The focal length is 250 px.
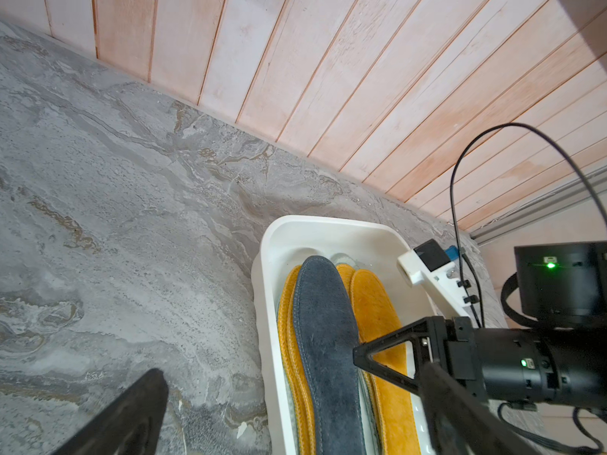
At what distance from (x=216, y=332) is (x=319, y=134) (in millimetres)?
346

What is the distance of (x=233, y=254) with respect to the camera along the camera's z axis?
306 mm

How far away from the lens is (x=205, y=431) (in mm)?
219

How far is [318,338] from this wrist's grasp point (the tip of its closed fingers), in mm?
178

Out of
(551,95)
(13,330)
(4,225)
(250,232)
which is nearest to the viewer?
(13,330)

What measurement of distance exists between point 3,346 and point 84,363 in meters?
0.053

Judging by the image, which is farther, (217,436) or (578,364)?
(217,436)

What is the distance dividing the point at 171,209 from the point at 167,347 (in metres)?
0.140

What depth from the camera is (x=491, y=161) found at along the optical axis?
528mm

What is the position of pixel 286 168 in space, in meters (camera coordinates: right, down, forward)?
(-0.029, -0.090, 0.419)

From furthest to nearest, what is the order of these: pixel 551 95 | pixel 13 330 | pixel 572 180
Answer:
pixel 572 180, pixel 551 95, pixel 13 330

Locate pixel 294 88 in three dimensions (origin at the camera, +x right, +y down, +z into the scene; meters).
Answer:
(-0.014, -0.199, 0.394)

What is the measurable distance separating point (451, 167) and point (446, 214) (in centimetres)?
15.5

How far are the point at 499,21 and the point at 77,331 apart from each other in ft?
1.861

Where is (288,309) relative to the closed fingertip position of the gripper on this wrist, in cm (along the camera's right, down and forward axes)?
(-1.4, 3.3, 18.9)

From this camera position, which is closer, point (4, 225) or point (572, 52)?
point (4, 225)

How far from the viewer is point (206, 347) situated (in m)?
0.248

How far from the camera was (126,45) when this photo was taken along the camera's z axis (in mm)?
337

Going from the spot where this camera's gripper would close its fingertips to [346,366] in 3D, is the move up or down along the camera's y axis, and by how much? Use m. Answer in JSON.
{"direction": "down", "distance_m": 0.082}

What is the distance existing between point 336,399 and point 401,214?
0.390 meters

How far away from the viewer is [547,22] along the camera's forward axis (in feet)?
1.141

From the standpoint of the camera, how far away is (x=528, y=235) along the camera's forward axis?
63.1cm

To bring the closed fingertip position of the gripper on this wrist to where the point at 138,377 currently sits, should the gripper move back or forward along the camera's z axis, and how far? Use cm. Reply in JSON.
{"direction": "forward", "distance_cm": 11.6}

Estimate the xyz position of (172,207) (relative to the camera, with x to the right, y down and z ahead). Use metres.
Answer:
(-0.152, -0.021, 0.291)

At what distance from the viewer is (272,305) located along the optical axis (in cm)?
22.4

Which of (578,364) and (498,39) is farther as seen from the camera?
(498,39)

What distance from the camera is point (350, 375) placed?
10.24 inches
